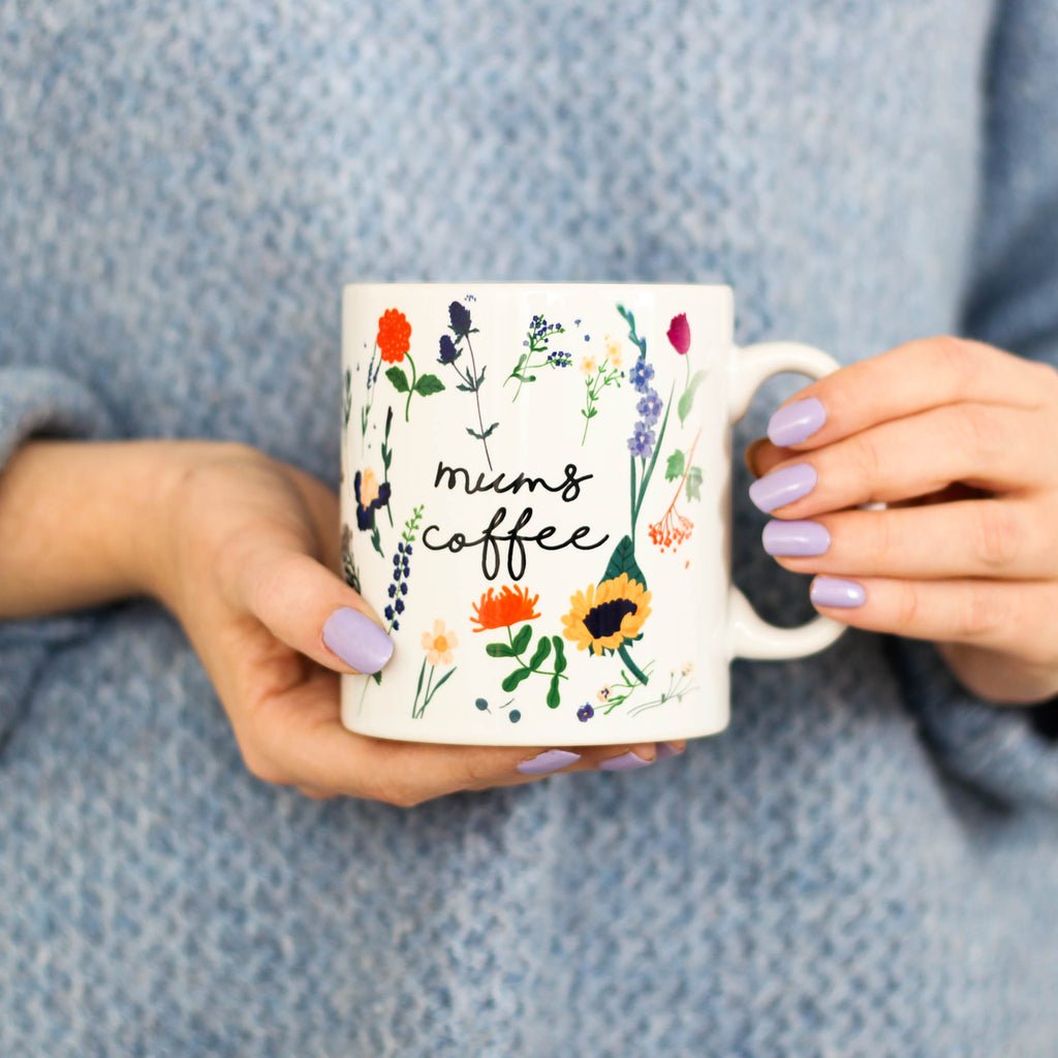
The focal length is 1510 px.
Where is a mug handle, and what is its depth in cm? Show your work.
Pixel: (741, 609)
Endpoints: (773, 342), (773, 659)
Apparent size = 659 - 342 = 317 px
Physical size ~ 7.0 cm
Distance = focal length * physical size / apparent size = 1510 * 7.0 / 317 = 33.3 cm
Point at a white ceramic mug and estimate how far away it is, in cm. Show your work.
Pixel: (549, 508)
Endpoints: (528, 283), (570, 741)
Apparent size = sqrt((570 - 528)**2 + (741 - 283)**2) = 460 px
Physical size ~ 9.3 cm
Distance = focal length * physical size / apparent size = 1510 * 9.3 / 460 = 30.5 cm
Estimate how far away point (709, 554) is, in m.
0.32
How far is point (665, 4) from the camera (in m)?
0.38
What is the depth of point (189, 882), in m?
0.39
